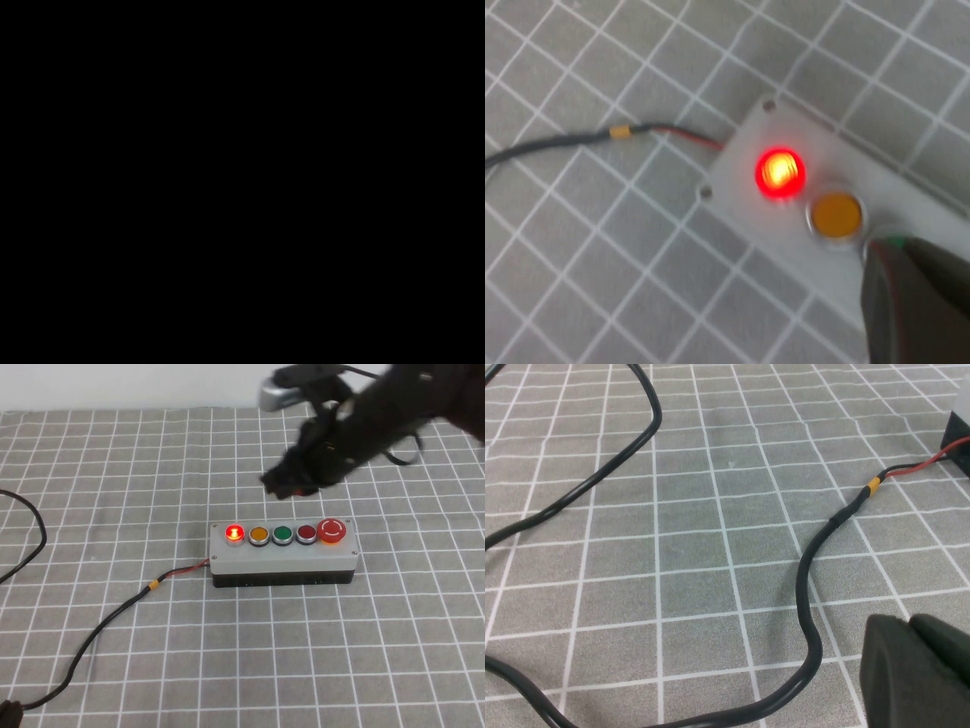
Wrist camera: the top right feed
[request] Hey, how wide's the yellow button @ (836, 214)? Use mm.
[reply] 24
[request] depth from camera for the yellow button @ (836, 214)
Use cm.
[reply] 22.9
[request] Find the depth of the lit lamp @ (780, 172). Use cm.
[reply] 23.3
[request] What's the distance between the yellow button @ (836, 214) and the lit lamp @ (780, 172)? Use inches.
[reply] 1.4
